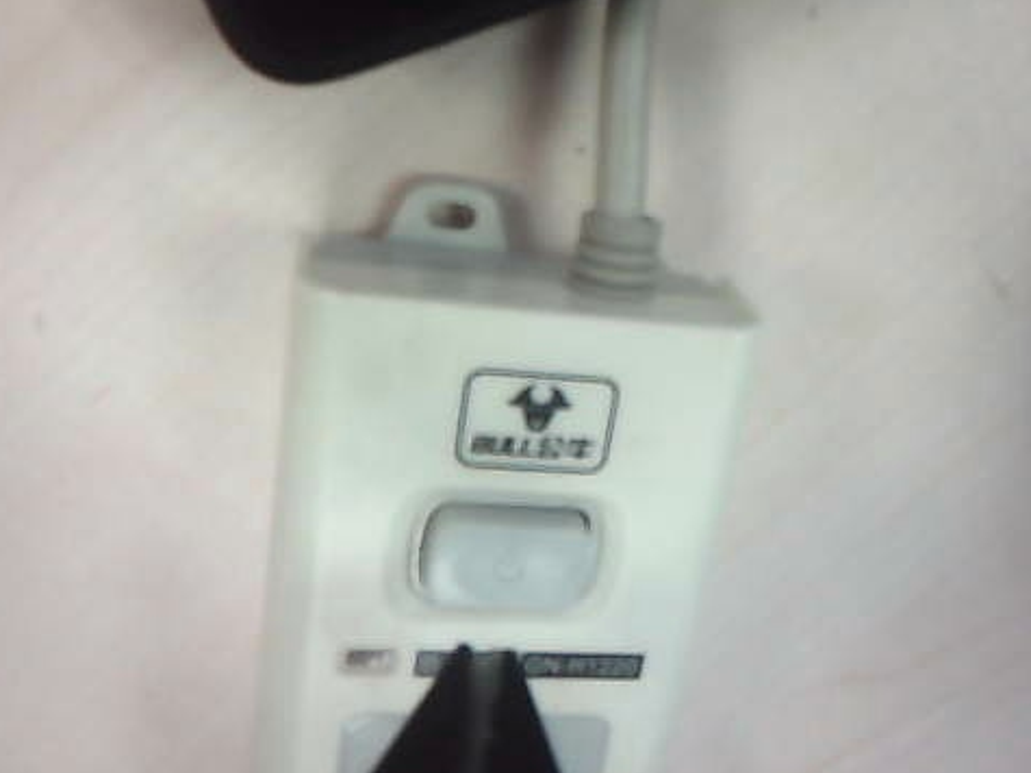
Say the depth of the button.
=> I'd say 0.121 metres.
wondering how long the button is
=> It's 0.023 metres long.
